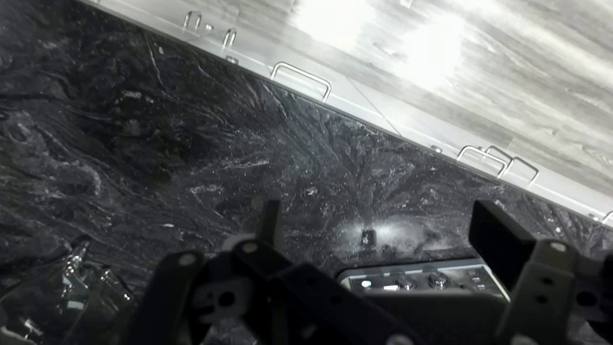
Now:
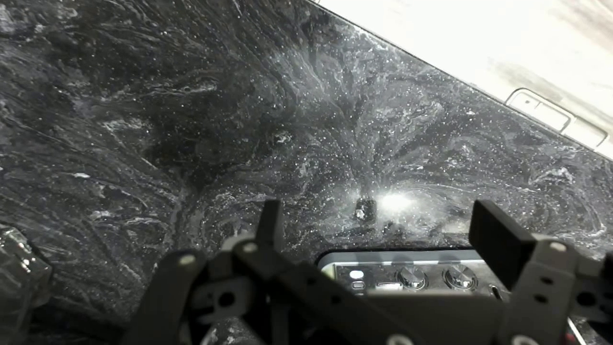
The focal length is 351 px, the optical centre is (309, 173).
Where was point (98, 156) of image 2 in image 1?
[182, 211]
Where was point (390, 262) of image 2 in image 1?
[388, 274]
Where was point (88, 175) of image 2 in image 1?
[173, 225]
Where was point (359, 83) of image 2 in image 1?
[361, 154]
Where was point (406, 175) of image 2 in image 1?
[395, 211]
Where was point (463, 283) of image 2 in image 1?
[440, 284]
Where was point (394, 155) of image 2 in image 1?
[386, 198]
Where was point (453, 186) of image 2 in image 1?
[427, 217]
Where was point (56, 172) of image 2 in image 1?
[150, 224]
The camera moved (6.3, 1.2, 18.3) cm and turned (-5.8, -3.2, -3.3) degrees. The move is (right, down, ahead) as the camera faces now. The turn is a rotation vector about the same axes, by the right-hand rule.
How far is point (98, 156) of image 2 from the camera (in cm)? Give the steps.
Same point in image 1: (182, 211)
Lens distortion: small
With the camera's turn undone = (182, 211) rotated by (5.8, 3.2, 3.3) degrees = (203, 168)
Parallax in x = 203 - 98 = 105 px
Pixels from centre = 203 - 309 = -106 px
Depth = (focal length * move right - pixels from centre * move ahead) / parallax = (351 * 6.3 - (-106) * 18.3) / 105 = (2211.3 - (-1939.8)) / 105 = 4151.1 / 105 = 39.5 cm
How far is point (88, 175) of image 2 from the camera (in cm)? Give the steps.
Same point in image 1: (173, 225)
Lens distortion: small
With the camera's turn undone = (173, 225) rotated by (5.8, 3.2, 3.3) degrees = (194, 181)
Parallax in x = 194 - 88 = 106 px
Pixels from centre = 194 - 309 = -115 px
Depth = (focal length * move right - pixels from centre * move ahead) / parallax = (351 * 6.3 - (-115) * 18.3) / 106 = (2211.3 - (-2104.5)) / 106 = 4315.8 / 106 = 40.7 cm
